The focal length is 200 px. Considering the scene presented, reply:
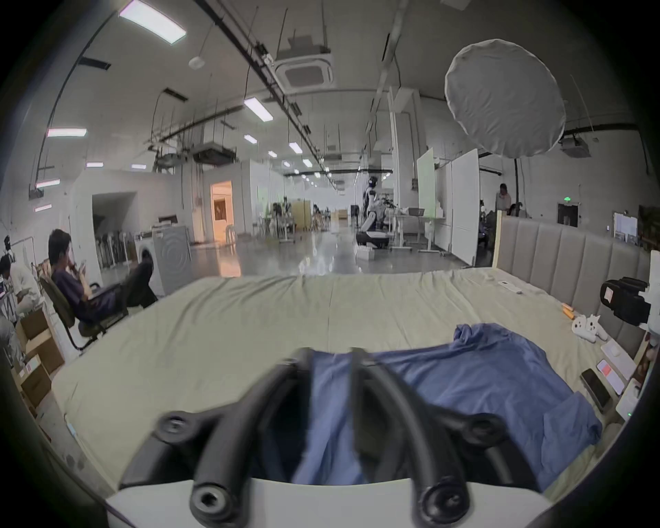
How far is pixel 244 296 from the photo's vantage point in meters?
0.823

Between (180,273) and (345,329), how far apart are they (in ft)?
8.335

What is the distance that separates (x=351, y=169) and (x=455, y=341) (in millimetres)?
7577

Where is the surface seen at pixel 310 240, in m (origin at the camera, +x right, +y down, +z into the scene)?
(-0.568, -0.713, 5.621)

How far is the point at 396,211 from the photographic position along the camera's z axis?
407.8cm

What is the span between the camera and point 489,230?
3.820 metres

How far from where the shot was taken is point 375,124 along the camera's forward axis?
18.798ft

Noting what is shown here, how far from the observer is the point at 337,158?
7187mm

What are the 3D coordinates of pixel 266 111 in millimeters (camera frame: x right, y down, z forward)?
(-1507, -3644, 3578)

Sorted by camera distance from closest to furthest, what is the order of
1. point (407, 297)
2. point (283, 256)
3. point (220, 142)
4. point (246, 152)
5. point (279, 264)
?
point (407, 297) → point (279, 264) → point (283, 256) → point (220, 142) → point (246, 152)

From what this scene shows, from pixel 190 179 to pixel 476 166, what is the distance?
8229 millimetres

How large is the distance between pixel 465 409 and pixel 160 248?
2.776m

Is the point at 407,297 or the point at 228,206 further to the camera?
the point at 228,206

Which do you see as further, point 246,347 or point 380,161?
point 380,161

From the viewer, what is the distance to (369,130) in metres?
6.110

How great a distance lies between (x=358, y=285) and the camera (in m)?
0.914

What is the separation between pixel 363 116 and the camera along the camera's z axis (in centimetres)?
569.4

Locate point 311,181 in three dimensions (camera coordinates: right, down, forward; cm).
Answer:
(-72.3, -323.7, 717.2)

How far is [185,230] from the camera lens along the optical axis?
7.075 ft

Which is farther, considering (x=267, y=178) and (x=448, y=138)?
(x=267, y=178)

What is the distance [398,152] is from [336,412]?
645.8 centimetres

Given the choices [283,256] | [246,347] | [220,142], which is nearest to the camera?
[246,347]

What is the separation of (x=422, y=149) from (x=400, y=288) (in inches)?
243.27
